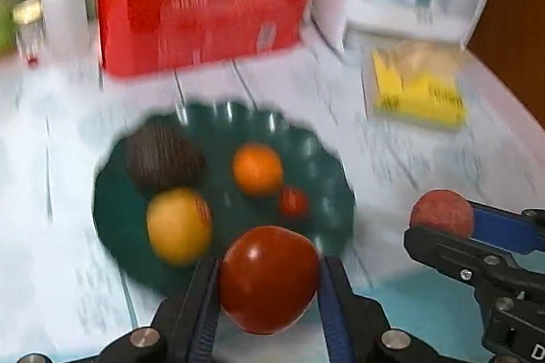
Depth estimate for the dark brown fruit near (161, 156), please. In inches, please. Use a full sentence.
From where the picture was taken, the dark brown fruit near (161, 156) is about 12.2 inches away.
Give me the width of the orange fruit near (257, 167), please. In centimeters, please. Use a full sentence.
A gripper closing on the orange fruit near (257, 167) needs an opening of about 4.4 centimeters.
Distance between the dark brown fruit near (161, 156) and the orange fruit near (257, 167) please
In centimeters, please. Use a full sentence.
distance from the dark brown fruit near (161, 156) to the orange fruit near (257, 167) is roughly 8.6 centimeters
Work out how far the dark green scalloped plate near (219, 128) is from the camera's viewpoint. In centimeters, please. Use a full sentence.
Relative to the camera, the dark green scalloped plate near (219, 128) sits at a depth of 40.3 centimeters.
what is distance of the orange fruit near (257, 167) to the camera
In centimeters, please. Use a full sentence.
From the viewpoint of this photo, the orange fruit near (257, 167) is 34.0 centimeters away.
